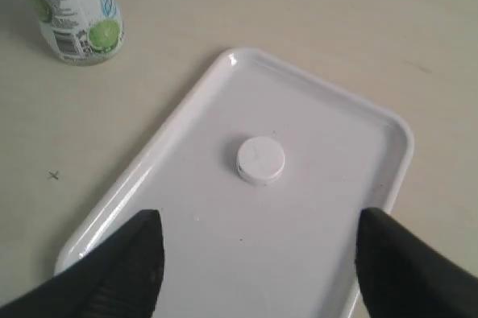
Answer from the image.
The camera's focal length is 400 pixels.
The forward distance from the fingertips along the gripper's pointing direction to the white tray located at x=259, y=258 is 0.143 m.
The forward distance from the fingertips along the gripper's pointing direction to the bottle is 0.245 m.
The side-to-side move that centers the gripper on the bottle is 0.146 m left.
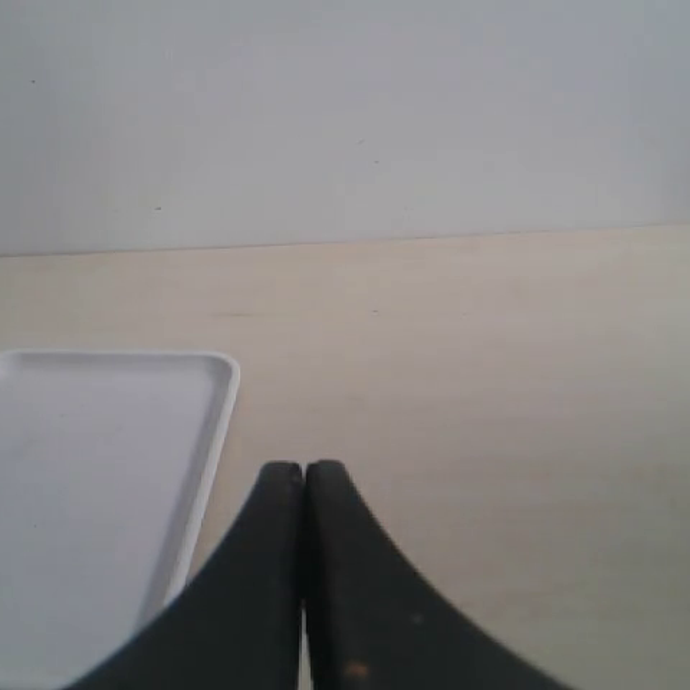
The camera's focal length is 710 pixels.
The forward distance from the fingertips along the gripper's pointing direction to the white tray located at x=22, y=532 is 0.216 m.
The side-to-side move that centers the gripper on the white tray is 0.145 m left.
